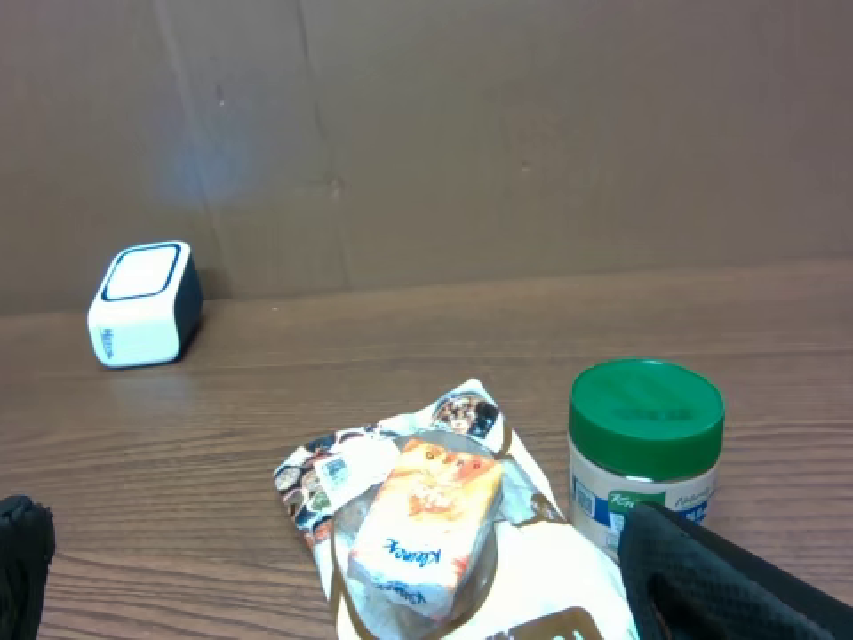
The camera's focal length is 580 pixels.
Q1. Please say if the packet at 468,566 is on the left or right of the tool.
A1. Right.

Q2. What forward distance along the tool axis separates the fingertips from the packet at 468,566? Give it in centimeters.
A2. 10.4 cm.

Q3. Wrist camera view: which way, up or down, to aim the gripper at the packet at 468,566?
A3. Down.

